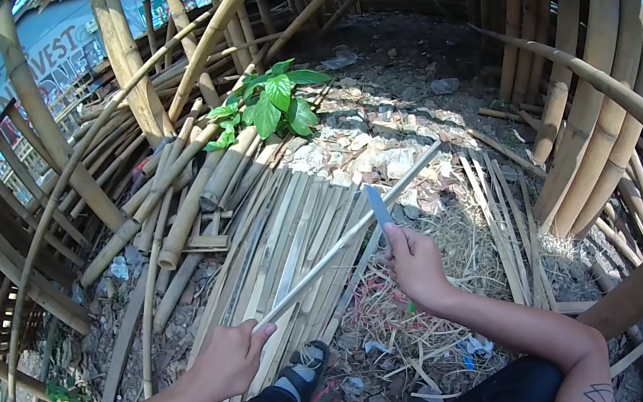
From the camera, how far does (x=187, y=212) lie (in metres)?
0.87

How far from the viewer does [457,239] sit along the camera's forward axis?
0.78 meters

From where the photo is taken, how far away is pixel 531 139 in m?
1.00

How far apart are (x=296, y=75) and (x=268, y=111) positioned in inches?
8.16

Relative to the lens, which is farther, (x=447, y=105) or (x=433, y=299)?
(x=447, y=105)

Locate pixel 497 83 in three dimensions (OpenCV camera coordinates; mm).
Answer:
(1052, -759, 1315)

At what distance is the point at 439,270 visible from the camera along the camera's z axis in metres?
0.31

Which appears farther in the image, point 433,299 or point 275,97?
point 275,97

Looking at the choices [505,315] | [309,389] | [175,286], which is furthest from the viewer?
[175,286]

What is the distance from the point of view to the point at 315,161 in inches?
46.66

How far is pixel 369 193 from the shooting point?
359 millimetres

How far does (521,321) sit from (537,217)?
69.0 centimetres

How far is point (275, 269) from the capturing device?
0.78 metres

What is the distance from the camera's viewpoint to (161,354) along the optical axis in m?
0.71

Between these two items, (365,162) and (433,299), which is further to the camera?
(365,162)

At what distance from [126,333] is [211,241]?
0.52 meters

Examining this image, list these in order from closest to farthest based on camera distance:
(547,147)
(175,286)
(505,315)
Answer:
(505,315), (175,286), (547,147)

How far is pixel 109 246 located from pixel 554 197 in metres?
1.75

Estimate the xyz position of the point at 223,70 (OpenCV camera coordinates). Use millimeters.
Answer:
(-690, -931, 1675)

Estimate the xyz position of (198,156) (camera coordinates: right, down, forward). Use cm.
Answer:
(-54.9, -20.8, 113.0)

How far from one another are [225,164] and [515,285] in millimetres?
1062

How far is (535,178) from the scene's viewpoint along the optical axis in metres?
0.92

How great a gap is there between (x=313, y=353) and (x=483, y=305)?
18.04 inches
